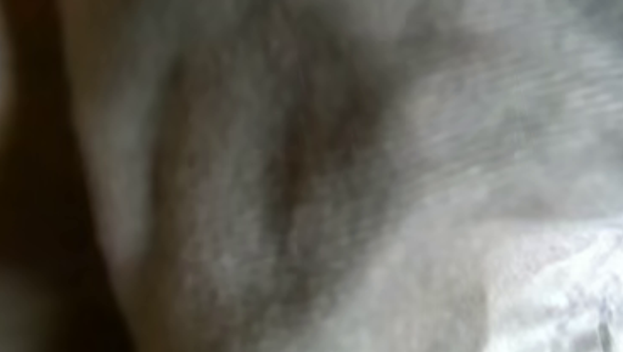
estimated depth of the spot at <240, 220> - 8 centimetres.
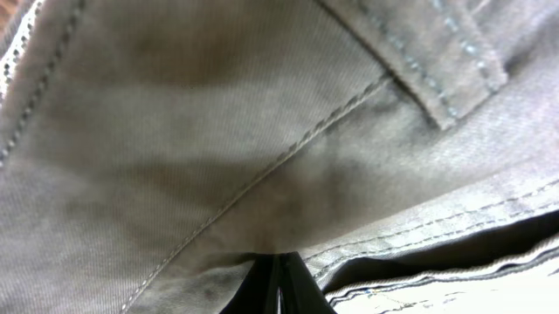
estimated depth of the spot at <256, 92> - 7 centimetres.
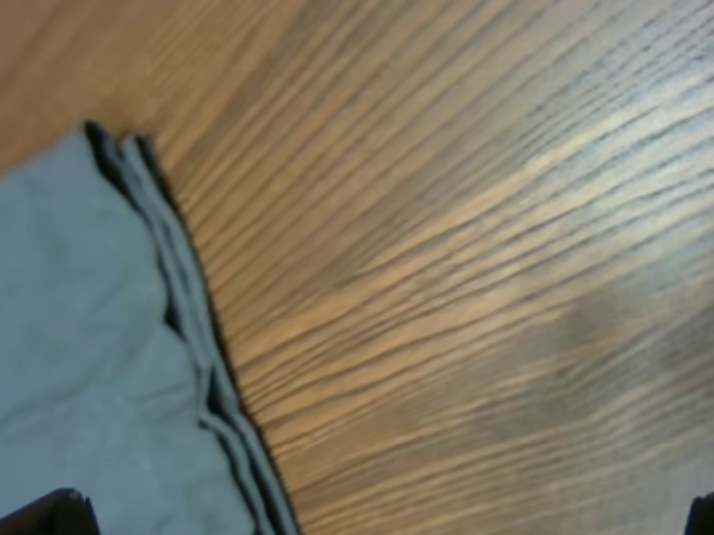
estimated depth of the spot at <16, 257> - 37 centimetres.
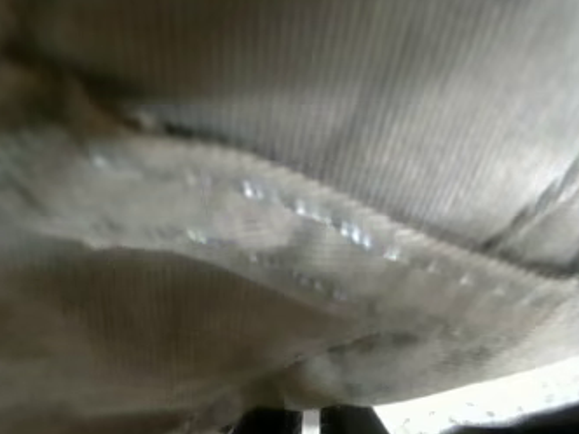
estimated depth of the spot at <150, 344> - 8 centimetres.
